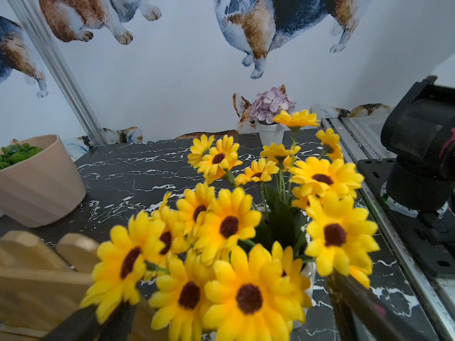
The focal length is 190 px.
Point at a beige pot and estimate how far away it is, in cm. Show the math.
Location: (36, 191)
Opposite edges: (14, 164), (55, 221)
Span in the image = √((55 - 14)² + (221 - 164)²) = 70 px
True span ≈ 11.5 cm
Distance = focal length · true span / span in the image = 190 · 11.5 / 70 = 31.2 cm
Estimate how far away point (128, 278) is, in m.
0.08
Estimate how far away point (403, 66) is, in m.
0.44
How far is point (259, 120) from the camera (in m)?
0.42
